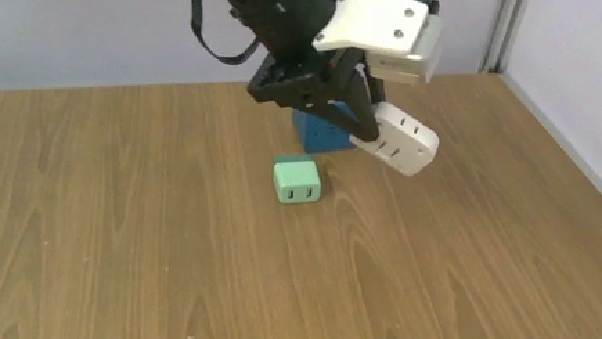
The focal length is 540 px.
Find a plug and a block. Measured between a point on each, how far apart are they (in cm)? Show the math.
Plug: pixel (407, 147), depth ~ 43.0 cm
Block: pixel (296, 175), depth ~ 51.8 cm
Gap across the image ~ 9.8 cm
Depth gap = 51.8 - 43.0 = 8.8 cm
Total distance = sqrt(gap across the image**2 + depth gap**2) = sqrt(9.8**2 + 8.8**2) = 13.2 cm
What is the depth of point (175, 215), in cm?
49.6
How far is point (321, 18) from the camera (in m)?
0.349
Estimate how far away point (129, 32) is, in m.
0.658
